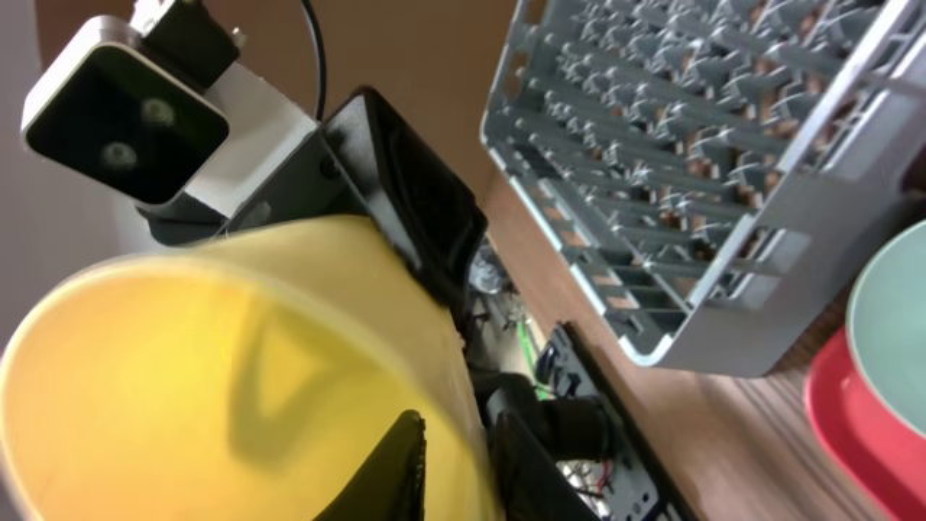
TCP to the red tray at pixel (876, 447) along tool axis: 0.14 m
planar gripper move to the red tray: right: 0.25 m / down: 0.15 m
